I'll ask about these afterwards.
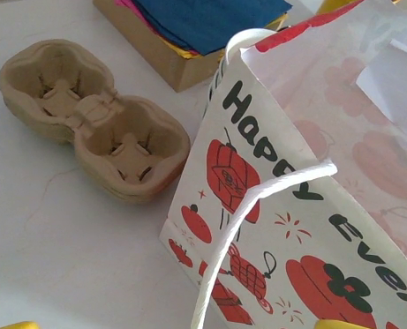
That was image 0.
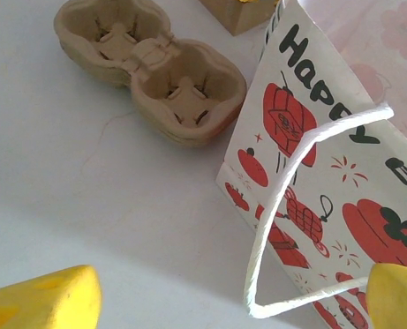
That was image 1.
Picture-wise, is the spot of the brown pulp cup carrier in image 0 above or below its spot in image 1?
below

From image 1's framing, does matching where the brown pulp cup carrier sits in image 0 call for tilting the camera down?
no

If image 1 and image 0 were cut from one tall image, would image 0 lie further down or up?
up

